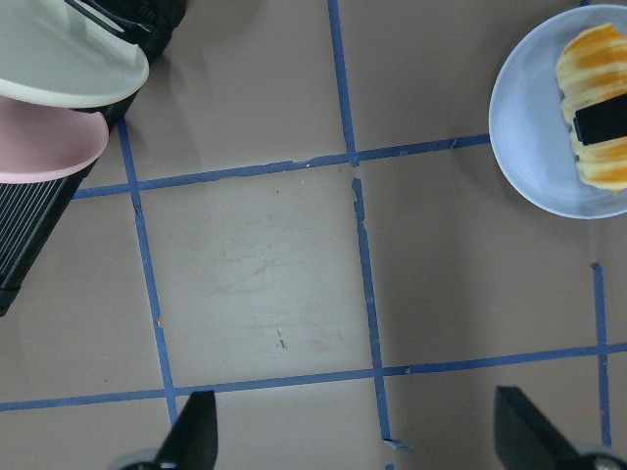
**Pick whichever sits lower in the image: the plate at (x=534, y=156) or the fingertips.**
the fingertips

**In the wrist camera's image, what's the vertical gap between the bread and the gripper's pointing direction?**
17.9 centimetres up

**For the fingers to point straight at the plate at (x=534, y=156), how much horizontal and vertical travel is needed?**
20.5 centimetres right and 10.4 centimetres up

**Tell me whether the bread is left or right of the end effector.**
right

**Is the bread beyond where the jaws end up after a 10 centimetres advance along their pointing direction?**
yes

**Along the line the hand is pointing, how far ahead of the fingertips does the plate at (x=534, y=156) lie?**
31.3 centimetres

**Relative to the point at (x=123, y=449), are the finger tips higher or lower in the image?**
higher

